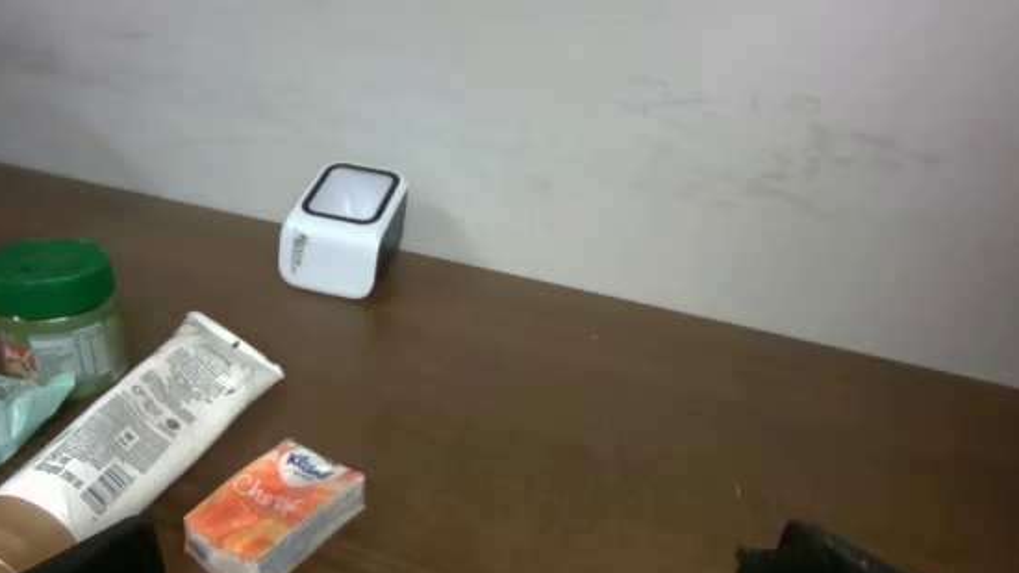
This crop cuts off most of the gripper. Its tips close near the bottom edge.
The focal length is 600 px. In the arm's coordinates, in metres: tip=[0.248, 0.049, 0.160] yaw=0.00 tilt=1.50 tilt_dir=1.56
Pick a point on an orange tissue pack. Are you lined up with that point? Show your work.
Orange tissue pack: at (273, 512)
Where the gripper would land if it went straight down: below the image
Offset right in the image ≈ -0.072 m
Offset up in the image ≈ 0.140 m
Image right, in the arm's axes = (cos(yaw), sin(yaw)) = (cos(0.00), sin(0.00)) = (1.000, 0.000)
Image up, in the arm's axes = (-sin(yaw), cos(yaw)) = (0.000, 1.000)
Move = offset right × image right + offset up × image up = -0.072 × (1.000, 0.000) + 0.140 × (0.000, 1.000) = (-0.072, 0.140) m
Target = tip + move = (0.248, 0.049) + (-0.072, 0.140) = (0.176, 0.189) m
Distance to move = √((-0.072)² + 0.140²) = 0.157 m
Lined up (within 0.02 m)? 0.157 ≥ 0.02, so no
